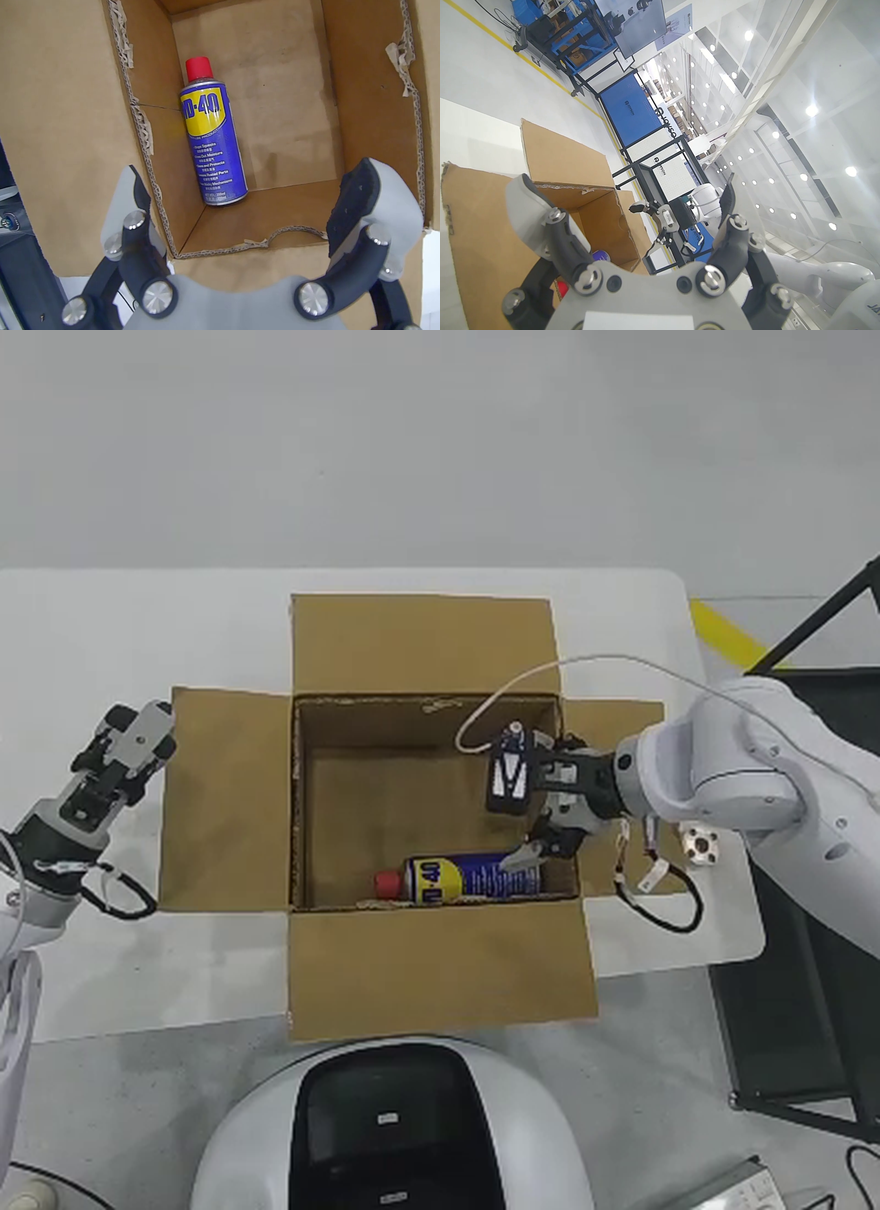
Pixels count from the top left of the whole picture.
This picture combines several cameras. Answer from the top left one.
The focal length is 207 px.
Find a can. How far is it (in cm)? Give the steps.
Location: (211, 139)
Edge pixels: (195, 57), (226, 205)
Size in the image = sqrt((226 - 195)**2 + (205 - 57)**2) = 151 px
True size ~ 19.3 cm
Depth = focal length * true size / size in the image = 207 * 19.3 / 151 = 26.5 cm
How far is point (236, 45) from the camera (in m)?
0.297
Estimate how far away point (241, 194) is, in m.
0.276
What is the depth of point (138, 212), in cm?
8.6
